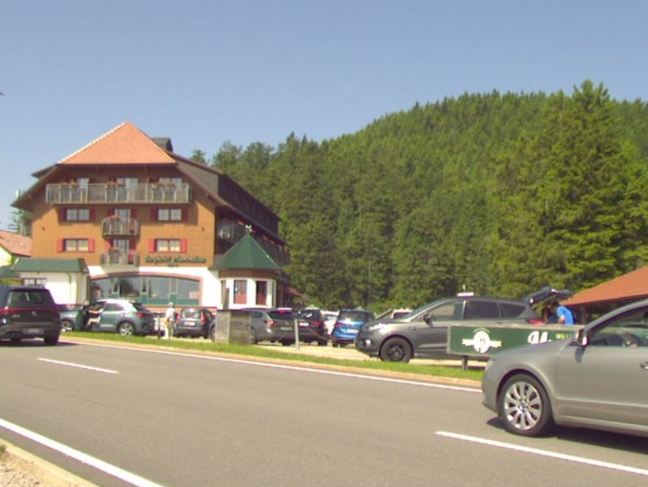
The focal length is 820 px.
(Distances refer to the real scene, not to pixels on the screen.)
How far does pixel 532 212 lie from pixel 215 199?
29390mm

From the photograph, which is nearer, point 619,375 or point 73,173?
point 619,375

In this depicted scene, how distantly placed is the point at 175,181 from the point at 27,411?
231ft

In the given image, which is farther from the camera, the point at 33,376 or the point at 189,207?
the point at 189,207

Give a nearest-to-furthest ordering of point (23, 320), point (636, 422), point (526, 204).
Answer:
point (636, 422)
point (23, 320)
point (526, 204)

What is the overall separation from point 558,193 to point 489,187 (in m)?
9.36

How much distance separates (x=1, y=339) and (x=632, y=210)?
190ft

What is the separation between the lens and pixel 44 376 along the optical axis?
14244 millimetres

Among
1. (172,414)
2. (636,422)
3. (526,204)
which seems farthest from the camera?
(526,204)

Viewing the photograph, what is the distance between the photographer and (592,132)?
67.3m

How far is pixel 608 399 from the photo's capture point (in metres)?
7.42

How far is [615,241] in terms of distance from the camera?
225ft

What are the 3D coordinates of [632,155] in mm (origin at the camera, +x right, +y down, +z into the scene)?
(26151, -7225, 70212)

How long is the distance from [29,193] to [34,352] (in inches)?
2422

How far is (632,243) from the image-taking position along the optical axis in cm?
6776

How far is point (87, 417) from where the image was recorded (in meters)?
9.53

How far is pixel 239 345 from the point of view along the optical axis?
20.8 meters

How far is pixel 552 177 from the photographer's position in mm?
65397

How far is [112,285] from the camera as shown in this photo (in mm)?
78746

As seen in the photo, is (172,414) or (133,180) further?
(133,180)

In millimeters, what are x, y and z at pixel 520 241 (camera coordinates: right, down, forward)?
(15372, -94, 64502)

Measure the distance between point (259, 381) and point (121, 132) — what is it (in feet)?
230

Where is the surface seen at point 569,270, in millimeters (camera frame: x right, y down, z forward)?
(19148, 2100, 64316)
